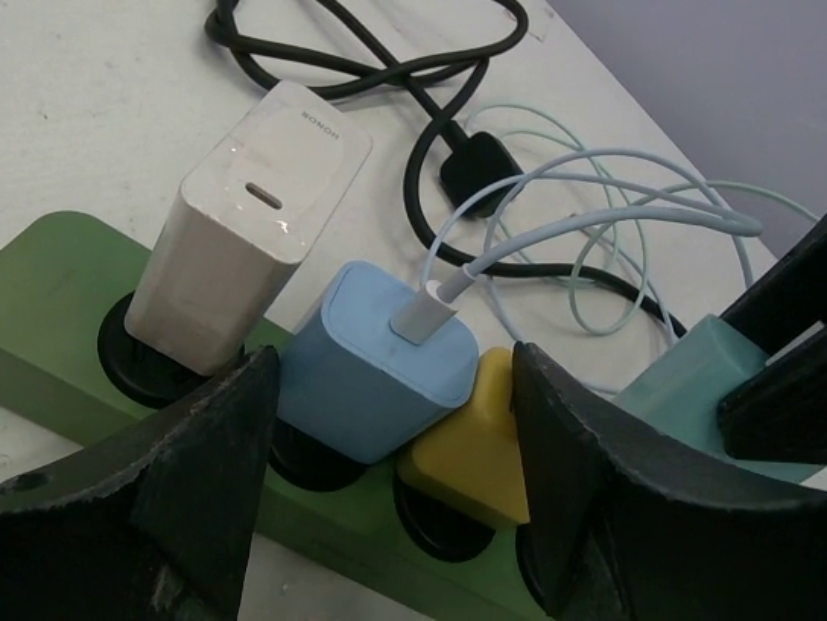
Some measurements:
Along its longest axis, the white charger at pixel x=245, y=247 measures 7.5 cm.
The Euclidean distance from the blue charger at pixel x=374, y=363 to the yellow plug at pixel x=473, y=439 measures 3.2 cm.
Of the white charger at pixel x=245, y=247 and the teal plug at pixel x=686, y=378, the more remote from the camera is the teal plug.
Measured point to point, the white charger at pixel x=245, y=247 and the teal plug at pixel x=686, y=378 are 10.6 cm apart.
